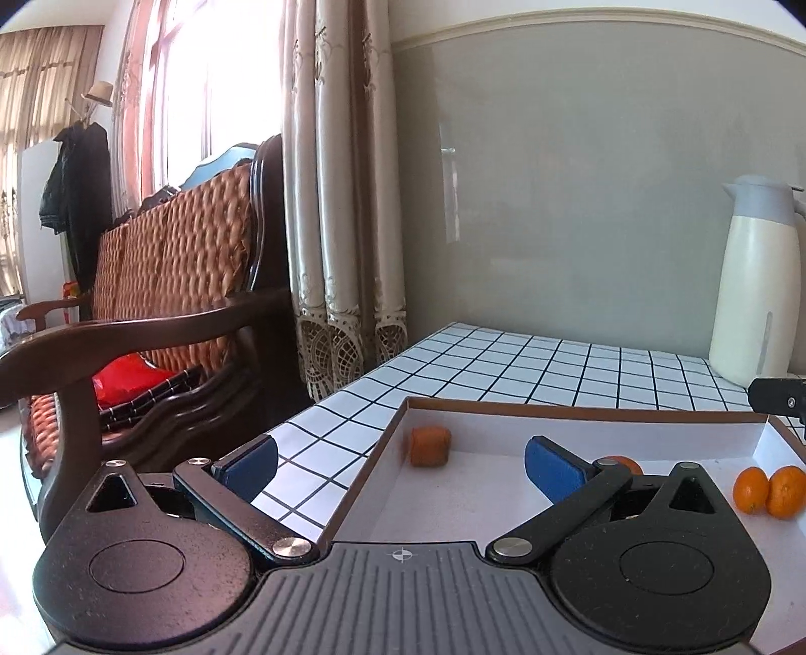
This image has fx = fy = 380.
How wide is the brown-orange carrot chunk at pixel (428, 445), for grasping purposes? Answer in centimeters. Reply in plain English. Close to 2.8 cm.
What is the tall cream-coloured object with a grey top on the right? It looks like a thermos-style jug.
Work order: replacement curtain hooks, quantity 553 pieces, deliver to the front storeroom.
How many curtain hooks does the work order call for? 553 pieces
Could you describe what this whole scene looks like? A black gripper with blue pads reaches toward a shallow, brown-edged white box holding a few orange items, set on a surface with a white grid pattern. Behind it are a plain pale wall and long patterned curtains. To the left, a dark wooden bench with tufted brown upholstery stands near a bright window.
